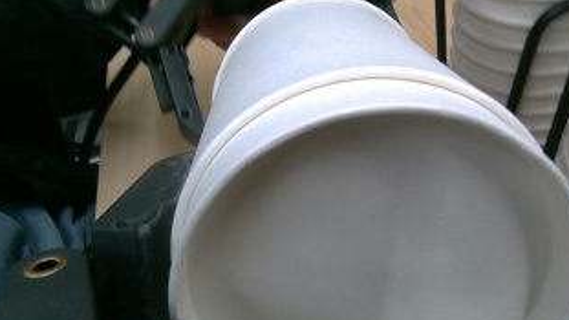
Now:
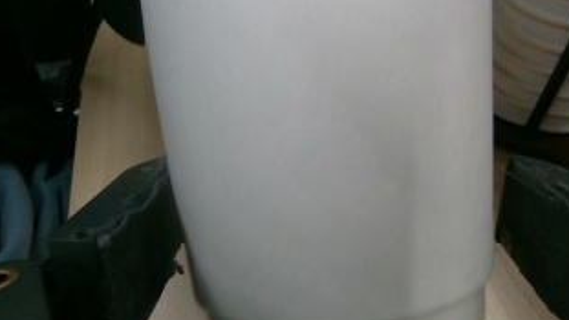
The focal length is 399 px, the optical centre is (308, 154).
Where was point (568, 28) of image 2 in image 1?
[511, 73]
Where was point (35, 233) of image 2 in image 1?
hidden
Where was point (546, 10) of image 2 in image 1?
[492, 60]
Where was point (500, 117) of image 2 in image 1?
hidden
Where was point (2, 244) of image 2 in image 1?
hidden
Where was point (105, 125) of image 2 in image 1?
[125, 170]
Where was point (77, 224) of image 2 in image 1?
on the gripper
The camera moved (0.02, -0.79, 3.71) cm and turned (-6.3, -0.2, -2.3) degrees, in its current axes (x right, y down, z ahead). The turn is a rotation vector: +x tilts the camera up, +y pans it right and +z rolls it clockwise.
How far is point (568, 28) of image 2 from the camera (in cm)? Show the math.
Match in image 1: (511, 73)
Lens distortion: small
Corrected for the turn = (511, 73) rotated by (6.3, 0.2, 2.3) degrees = (523, 35)
Disparity in x = 523 − 568 = -45 px
Pixels from centre = 523 − 308 = 215 px
Depth = (focal length × move right − pixels from centre × move ahead) ÷ disparity = (399 × 0.02 − 215 × 3.71) ÷ (-45) = (7.98 − 797.65) ÷ (-45) = -789.67 ÷ (-45) = 17.5 cm
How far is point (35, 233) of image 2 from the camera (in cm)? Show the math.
Match in image 1: hidden, so can't triangulate
Depth ≈ 25.3 cm
